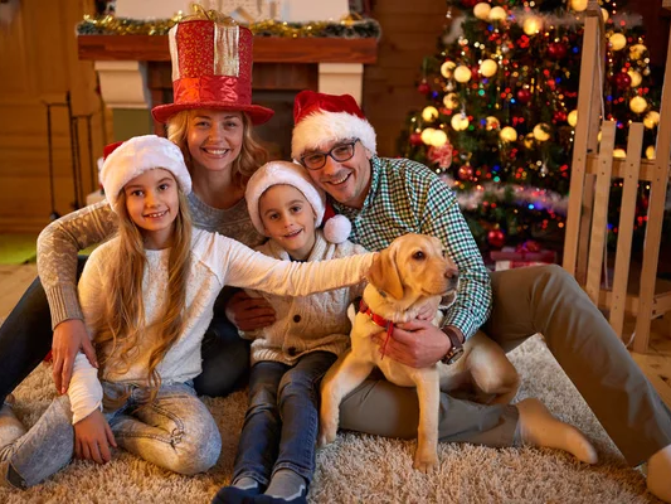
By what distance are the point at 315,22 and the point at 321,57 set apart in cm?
20

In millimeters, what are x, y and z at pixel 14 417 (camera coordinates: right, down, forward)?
(-821, 423, 1664)

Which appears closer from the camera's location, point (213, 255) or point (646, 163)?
point (213, 255)

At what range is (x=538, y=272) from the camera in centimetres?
170

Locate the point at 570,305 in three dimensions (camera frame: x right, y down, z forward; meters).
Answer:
(0.58, 0.13, 1.62)

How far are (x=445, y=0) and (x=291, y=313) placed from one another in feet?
9.63

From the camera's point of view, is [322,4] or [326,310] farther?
[322,4]

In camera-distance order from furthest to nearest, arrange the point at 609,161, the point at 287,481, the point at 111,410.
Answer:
the point at 609,161
the point at 111,410
the point at 287,481

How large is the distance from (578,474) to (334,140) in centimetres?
105

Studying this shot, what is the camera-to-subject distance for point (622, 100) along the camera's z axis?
3.25 meters

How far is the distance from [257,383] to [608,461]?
0.90 metres

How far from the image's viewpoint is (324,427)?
1.65 meters

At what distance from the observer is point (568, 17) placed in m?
3.17

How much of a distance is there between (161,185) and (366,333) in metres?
0.62

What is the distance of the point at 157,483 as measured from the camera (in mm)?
1509

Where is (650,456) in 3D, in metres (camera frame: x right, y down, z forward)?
(0.70, 0.46, 1.47)

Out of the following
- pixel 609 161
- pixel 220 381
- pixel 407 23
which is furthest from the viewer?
pixel 407 23

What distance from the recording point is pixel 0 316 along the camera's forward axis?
2674mm

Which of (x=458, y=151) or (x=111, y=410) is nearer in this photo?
(x=111, y=410)

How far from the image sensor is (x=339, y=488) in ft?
4.93

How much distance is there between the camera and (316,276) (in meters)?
1.67

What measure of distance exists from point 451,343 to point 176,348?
2.27ft

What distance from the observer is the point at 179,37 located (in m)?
1.93
